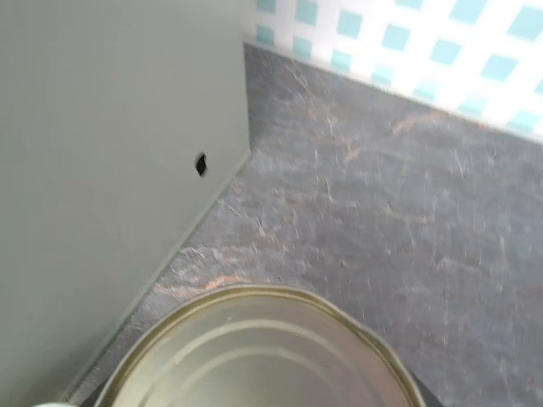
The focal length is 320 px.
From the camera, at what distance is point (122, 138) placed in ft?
0.573

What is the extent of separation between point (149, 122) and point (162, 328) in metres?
0.143

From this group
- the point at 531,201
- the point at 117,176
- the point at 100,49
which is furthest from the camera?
the point at 531,201

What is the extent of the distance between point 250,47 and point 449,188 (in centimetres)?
31.0

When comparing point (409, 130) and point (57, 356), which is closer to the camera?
point (57, 356)

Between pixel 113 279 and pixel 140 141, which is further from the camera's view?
pixel 113 279

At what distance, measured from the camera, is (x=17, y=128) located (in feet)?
0.400

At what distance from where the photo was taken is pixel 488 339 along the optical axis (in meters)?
0.273

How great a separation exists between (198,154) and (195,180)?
0.082 feet

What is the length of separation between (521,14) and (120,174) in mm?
407

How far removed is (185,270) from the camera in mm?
295

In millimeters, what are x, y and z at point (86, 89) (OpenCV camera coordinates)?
(-83, -48, 141)

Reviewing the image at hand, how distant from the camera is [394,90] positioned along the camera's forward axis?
0.449 meters

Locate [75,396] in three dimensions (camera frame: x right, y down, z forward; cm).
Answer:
(-15.4, 14.2, 24.3)

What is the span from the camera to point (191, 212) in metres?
0.287

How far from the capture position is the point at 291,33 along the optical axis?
46.1 centimetres

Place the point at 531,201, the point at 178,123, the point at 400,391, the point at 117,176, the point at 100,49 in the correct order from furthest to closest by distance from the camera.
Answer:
the point at 531,201 → the point at 178,123 → the point at 117,176 → the point at 100,49 → the point at 400,391

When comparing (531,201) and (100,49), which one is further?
(531,201)

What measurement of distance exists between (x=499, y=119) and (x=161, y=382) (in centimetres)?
49.2

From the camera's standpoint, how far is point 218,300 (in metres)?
0.077

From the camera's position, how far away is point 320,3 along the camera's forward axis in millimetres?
412

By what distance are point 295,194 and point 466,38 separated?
0.259 meters

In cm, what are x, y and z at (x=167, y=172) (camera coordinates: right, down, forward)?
(-7.5, -2.1, 22.5)
